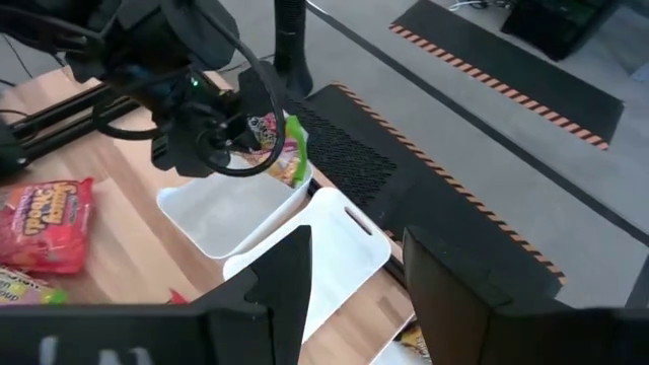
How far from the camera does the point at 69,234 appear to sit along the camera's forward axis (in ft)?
1.499

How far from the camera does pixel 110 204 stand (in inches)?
20.41

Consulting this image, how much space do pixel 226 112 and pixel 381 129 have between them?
146.2 cm

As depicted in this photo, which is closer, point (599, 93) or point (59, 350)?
point (59, 350)

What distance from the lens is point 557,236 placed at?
1556mm

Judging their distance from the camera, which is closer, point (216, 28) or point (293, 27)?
point (216, 28)

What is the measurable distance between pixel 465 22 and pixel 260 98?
2.499m

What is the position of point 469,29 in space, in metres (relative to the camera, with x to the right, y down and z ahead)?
(0.988, -1.105, 2.292)

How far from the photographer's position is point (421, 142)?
1.760 metres

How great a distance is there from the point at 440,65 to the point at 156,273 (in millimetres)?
2078

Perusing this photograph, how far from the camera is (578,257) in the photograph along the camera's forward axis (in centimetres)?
151.5

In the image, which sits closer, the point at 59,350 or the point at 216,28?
the point at 59,350

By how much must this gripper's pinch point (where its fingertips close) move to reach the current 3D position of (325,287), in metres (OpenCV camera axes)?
(-0.016, 0.129, 0.373)

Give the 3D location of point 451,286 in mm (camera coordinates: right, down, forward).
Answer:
(27, 22, 71)

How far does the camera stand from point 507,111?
6.378 feet

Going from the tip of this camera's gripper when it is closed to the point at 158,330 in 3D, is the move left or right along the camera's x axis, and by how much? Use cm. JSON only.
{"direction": "left", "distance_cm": 2.9}

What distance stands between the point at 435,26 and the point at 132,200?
7.656 feet

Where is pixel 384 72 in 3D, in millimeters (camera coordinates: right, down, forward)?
(343, -698, 2001)

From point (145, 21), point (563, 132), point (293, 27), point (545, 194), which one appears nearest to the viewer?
point (145, 21)

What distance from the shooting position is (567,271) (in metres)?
1.471

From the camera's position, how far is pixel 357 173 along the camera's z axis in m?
0.923

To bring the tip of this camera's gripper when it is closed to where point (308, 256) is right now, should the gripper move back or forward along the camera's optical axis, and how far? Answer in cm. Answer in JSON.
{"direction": "back", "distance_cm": 1.8}

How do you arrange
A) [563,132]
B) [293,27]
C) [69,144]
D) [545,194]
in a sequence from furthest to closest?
1. [563,132]
2. [545,194]
3. [293,27]
4. [69,144]

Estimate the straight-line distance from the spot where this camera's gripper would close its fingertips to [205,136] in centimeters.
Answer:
26.5

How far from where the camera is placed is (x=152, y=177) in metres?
0.549

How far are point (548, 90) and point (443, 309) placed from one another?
2501mm

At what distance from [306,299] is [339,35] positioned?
7.434 ft
